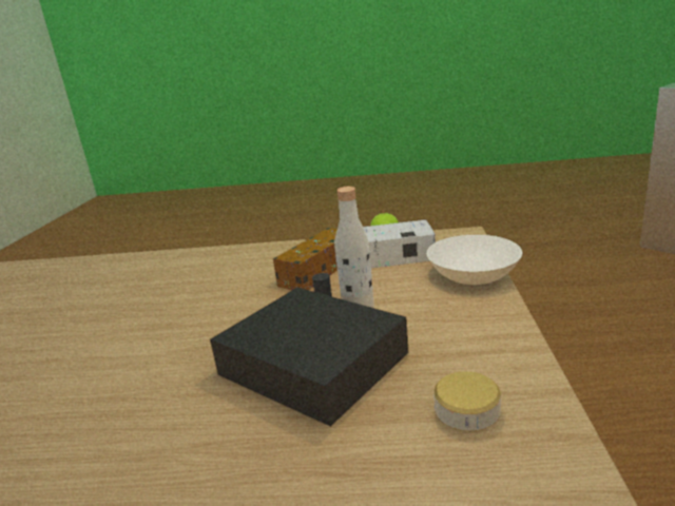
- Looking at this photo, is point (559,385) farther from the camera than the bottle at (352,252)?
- nope
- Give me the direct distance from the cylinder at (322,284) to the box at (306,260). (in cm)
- 8.3 centimeters
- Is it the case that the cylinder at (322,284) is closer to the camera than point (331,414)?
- nope
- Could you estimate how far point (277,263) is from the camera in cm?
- 106.1 centimeters
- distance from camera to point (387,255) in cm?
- 111.7 centimeters
